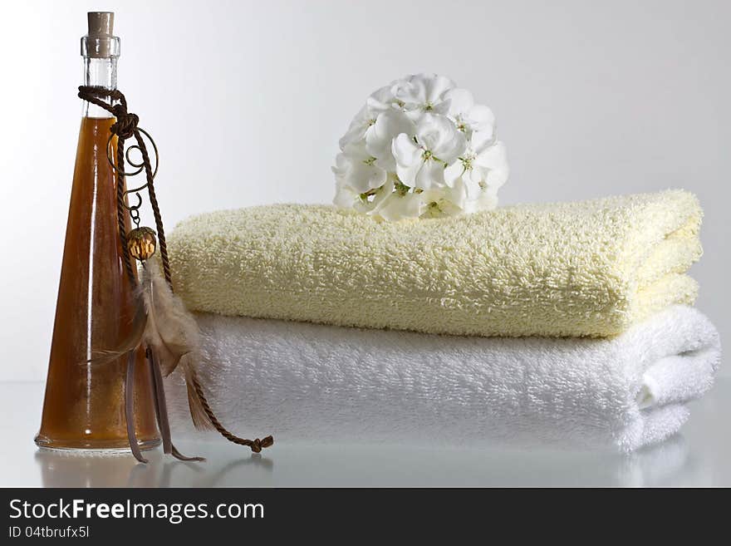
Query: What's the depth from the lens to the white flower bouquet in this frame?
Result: Approx. 793 mm.
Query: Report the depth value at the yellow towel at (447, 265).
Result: Approx. 706 mm.
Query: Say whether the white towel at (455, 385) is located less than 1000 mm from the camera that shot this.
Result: Yes.
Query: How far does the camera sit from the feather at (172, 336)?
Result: Approx. 726 mm.
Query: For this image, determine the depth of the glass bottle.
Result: Approx. 724 mm.
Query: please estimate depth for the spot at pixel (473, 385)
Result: Approx. 715 mm.
